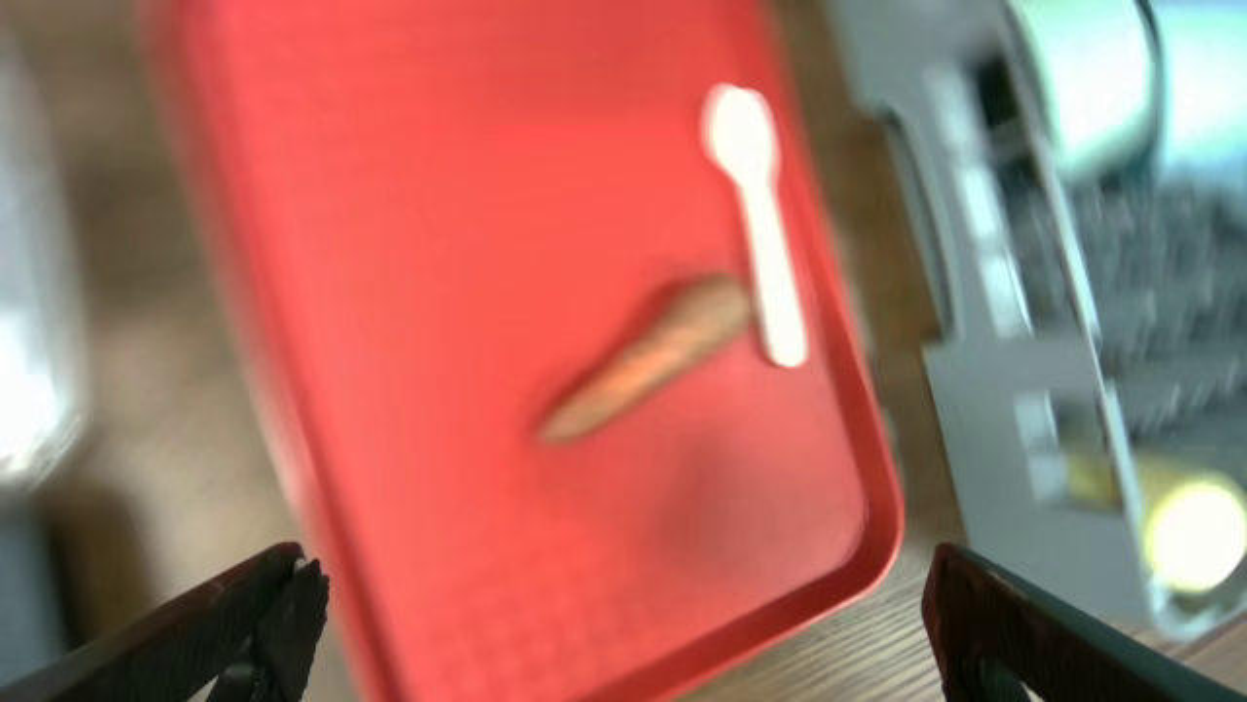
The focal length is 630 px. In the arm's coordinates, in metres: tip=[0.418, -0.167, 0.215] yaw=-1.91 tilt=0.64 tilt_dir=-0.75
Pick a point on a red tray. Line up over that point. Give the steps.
Red tray: pixel (464, 188)
Where the gripper would land: (491, 474)
Error right in the image ~ -0.019 m
Error up in the image ~ 0.139 m
Image right, in the arm's axes = (cos(yaw), sin(yaw)) = (cos(-1.91), sin(-1.91)) = (-0.333, -0.943)
Image up, in the arm's axes = (-sin(yaw), cos(yaw)) = (0.943, -0.333)
Move = error right * image right + error up * image up = -0.019 * (-0.333, -0.943) + 0.139 * (0.943, -0.333) = (0.137, -0.028) m
Goal = tip + move = (0.418, -0.167) + (0.137, -0.028) = (0.555, -0.195) m
Length of the move = sqrt(0.137**2 + (-0.028)**2) = 0.140 m
Already lined up (within 0.02 m)? 0.140 >= 0.02, so no
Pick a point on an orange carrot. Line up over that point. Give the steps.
Orange carrot: pixel (704, 320)
Where the gripper would land: (491, 474)
Error right in the image ~ 0.098 m
Error up in the image ~ 0.076 m
Image right, in the arm's axes = (cos(yaw), sin(yaw)) = (cos(-1.91), sin(-1.91)) = (-0.333, -0.943)
Image up, in the arm's axes = (-sin(yaw), cos(yaw)) = (0.943, -0.333)
Move = error right * image right + error up * image up = 0.098 * (-0.333, -0.943) + 0.076 * (0.943, -0.333) = (0.039, -0.118) m
Goal = tip + move = (0.418, -0.167) + (0.039, -0.118) = (0.457, -0.285) m
Length of the move = sqrt(0.039**2 + (-0.118)**2) = 0.124 m
Already lined up (within 0.02 m)? 0.124 >= 0.02, so no
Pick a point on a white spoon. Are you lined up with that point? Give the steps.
White spoon: pixel (737, 125)
Where the gripper would land: (491, 474)
Error right in the image ~ 0.126 m
Error up in the image ~ 0.191 m
Image right, in the arm's axes = (cos(yaw), sin(yaw)) = (cos(-1.91), sin(-1.91)) = (-0.333, -0.943)
Image up, in the arm's axes = (-sin(yaw), cos(yaw)) = (0.943, -0.333)
Move = error right * image right + error up * image up = 0.126 * (-0.333, -0.943) + 0.191 * (0.943, -0.333) = (0.138, -0.182) m
Goal = tip + move = (0.418, -0.167) + (0.138, -0.182) = (0.556, -0.349) m
Length of the move = sqrt(0.138**2 + (-0.182)**2) = 0.228 m
Lined up (within 0.02 m)? 0.228 >= 0.02, so no
